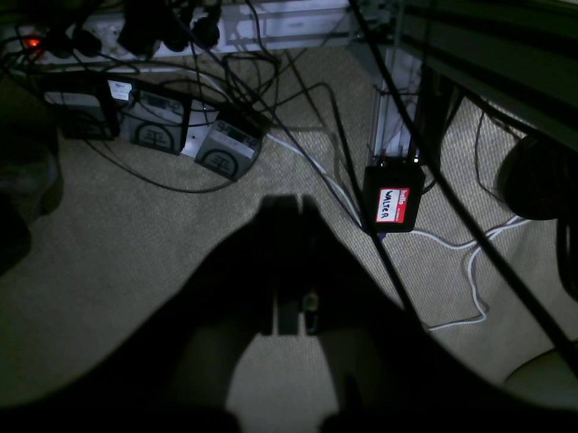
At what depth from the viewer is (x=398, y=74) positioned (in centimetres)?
50.2

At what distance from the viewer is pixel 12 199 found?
0.612m

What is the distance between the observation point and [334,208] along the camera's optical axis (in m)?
0.716

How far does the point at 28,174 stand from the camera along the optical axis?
0.619m

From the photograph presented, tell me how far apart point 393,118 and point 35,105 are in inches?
25.36

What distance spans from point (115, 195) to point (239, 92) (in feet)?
1.193

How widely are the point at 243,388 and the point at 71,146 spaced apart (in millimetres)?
949

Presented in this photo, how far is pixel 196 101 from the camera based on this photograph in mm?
578

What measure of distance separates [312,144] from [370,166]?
12.1 centimetres

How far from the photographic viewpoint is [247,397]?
3.892ft

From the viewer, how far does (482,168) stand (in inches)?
26.76

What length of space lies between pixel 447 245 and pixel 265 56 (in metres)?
0.596

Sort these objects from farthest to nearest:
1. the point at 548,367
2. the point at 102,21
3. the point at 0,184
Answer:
the point at 548,367 > the point at 0,184 > the point at 102,21

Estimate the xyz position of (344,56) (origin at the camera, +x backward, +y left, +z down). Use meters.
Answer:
(-0.550, -0.092, -0.268)

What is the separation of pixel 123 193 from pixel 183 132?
0.758ft

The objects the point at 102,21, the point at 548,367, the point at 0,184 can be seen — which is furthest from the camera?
the point at 548,367

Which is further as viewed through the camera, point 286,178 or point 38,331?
point 38,331

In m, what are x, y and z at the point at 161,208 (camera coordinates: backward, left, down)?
(-0.727, 0.286, -0.017)

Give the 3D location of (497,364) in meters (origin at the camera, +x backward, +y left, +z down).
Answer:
(-1.064, -0.680, 0.482)

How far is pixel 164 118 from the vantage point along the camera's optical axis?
0.567 meters

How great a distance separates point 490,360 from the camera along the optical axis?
3.455 feet

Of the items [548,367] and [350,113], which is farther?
[548,367]
